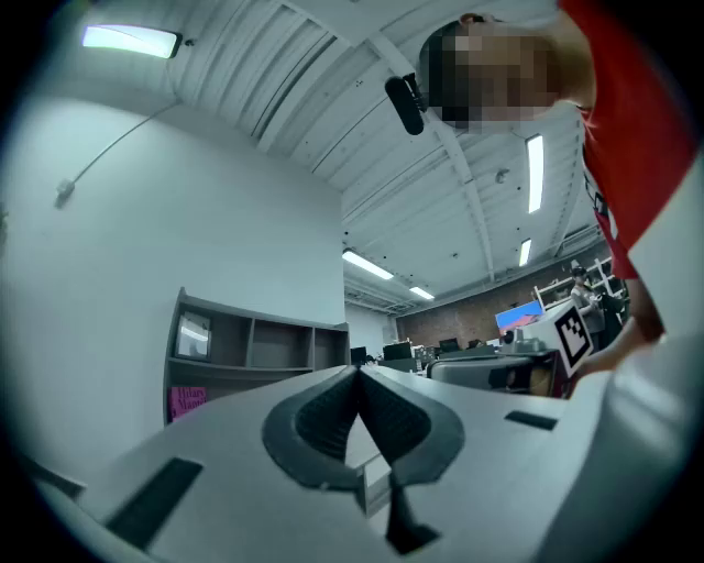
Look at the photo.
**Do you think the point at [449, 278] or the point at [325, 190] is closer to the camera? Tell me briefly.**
Closer: the point at [325, 190]

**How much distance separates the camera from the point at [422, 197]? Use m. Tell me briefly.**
I'd say 1.90m.

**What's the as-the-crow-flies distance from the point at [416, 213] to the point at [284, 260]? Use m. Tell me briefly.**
Roughly 1.91m in a straight line.

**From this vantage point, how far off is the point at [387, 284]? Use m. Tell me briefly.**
Looks like 3.72m.

